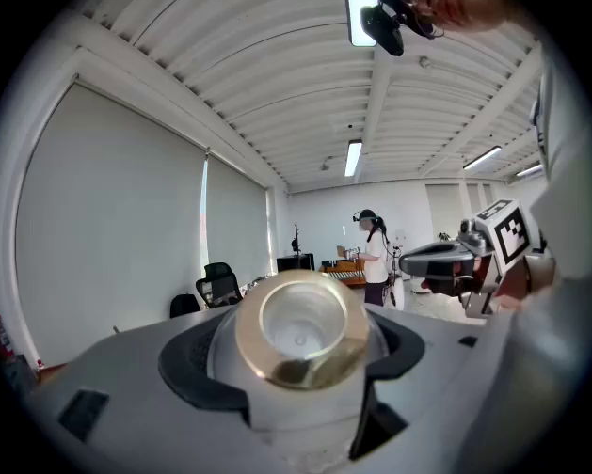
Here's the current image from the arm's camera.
distance from camera to the point at (170, 229): 1.19 meters.
the point at (329, 144) depth from viewpoint: 2.36 meters.
distance from camera to the point at (312, 249): 4.10 meters.
